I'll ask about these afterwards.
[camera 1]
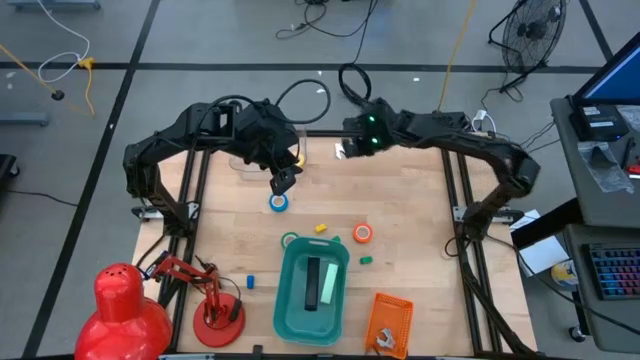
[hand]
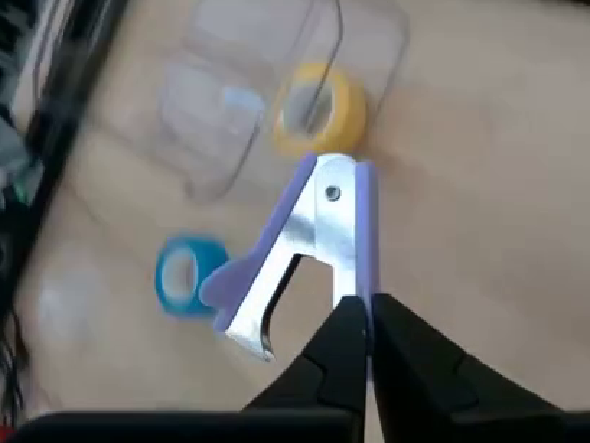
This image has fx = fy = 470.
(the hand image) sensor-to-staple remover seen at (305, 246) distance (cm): 11.8
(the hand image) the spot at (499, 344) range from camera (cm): 24.2
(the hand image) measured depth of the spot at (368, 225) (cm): 11.4
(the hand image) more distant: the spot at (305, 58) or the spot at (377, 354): spot at (305, 58)
